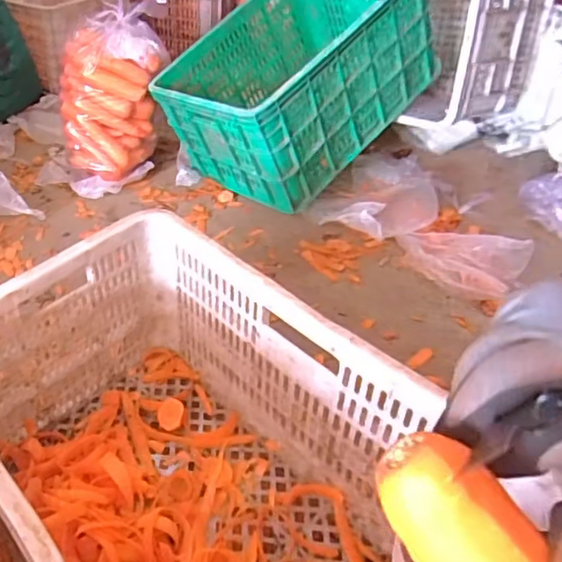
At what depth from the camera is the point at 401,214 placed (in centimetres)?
114.7

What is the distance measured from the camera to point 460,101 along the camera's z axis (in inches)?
46.11

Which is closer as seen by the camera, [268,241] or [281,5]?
[268,241]

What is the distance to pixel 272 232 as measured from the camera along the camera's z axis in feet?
3.809

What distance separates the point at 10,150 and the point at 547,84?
120.4 centimetres

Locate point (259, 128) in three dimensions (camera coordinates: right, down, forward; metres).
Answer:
(-0.043, -0.269, 0.971)

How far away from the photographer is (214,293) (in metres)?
0.718

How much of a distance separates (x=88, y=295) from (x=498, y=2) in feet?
3.120

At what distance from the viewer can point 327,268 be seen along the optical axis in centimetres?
109.6

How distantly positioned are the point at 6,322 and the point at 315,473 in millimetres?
426

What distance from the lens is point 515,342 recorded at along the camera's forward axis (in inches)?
11.51

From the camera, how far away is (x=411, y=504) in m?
0.259

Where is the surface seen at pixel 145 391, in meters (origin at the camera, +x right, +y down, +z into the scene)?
(-0.205, 0.162, 0.828)

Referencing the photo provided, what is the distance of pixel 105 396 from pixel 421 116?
844 millimetres

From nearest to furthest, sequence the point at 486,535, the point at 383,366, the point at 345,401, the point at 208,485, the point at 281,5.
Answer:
the point at 486,535 → the point at 383,366 → the point at 345,401 → the point at 208,485 → the point at 281,5

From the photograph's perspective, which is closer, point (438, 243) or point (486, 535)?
point (486, 535)

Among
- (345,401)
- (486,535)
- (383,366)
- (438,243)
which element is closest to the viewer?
(486,535)

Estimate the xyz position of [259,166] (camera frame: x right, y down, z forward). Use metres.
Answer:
(-0.048, -0.223, 1.070)

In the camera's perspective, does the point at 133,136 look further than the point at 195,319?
Yes

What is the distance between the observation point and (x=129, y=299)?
0.772 m

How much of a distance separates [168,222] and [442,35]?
101.9 cm

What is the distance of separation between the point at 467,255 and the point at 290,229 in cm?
31.3

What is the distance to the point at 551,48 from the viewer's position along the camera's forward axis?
1.258 metres
